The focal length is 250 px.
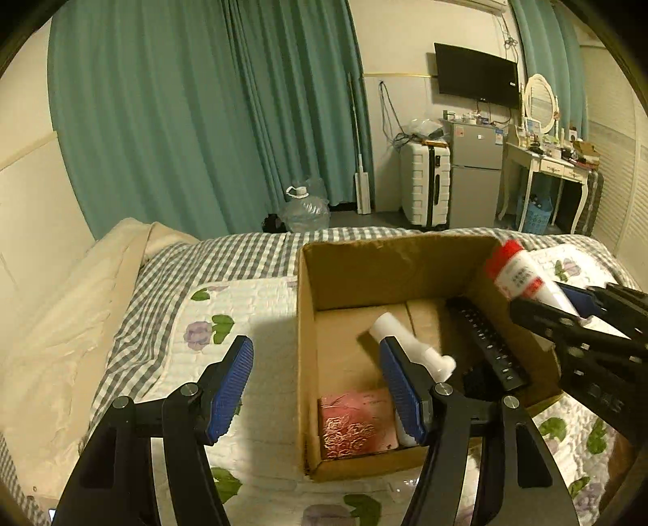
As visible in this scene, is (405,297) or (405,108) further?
(405,108)

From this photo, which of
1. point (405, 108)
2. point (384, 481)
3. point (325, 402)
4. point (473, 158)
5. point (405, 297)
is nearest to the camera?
point (384, 481)

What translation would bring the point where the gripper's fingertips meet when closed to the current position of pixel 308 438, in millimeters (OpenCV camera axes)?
(-4, 65, 0)

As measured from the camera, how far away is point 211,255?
1.428ft

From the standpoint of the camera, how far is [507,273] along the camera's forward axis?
13.0 centimetres

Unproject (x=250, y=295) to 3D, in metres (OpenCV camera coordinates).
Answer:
(-0.088, 0.026, 0.336)

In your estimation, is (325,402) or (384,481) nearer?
(384,481)

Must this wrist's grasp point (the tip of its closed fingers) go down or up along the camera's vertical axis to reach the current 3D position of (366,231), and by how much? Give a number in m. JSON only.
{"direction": "up", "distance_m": 0.113}

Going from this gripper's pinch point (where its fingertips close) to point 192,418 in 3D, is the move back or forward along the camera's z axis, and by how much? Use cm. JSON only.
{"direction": "back", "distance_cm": 7.1}

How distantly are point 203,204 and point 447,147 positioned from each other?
1.490 metres

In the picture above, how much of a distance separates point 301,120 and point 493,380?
203.7 centimetres

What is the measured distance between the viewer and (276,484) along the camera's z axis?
169 mm

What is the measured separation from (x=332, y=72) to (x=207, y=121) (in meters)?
1.035

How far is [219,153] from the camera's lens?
133.3 cm

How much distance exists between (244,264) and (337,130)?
178.0 centimetres

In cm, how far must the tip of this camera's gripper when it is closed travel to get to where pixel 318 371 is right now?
14.1

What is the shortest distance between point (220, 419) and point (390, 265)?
21.6cm

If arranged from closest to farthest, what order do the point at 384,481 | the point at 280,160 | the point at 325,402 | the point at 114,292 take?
the point at 384,481, the point at 325,402, the point at 114,292, the point at 280,160

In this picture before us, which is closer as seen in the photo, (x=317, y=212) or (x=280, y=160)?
(x=317, y=212)

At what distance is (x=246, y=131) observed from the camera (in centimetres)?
163.3

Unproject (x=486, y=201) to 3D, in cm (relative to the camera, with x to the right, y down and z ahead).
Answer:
(121.3, -53.6, 140.0)

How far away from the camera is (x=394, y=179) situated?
6.044ft

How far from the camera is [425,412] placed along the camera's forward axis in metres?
0.064

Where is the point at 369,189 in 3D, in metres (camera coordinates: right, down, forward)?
(0.453, -0.734, 1.961)

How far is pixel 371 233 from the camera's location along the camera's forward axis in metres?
0.418

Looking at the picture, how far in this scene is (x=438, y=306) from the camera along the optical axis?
288 millimetres

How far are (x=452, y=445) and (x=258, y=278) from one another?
13.32 inches
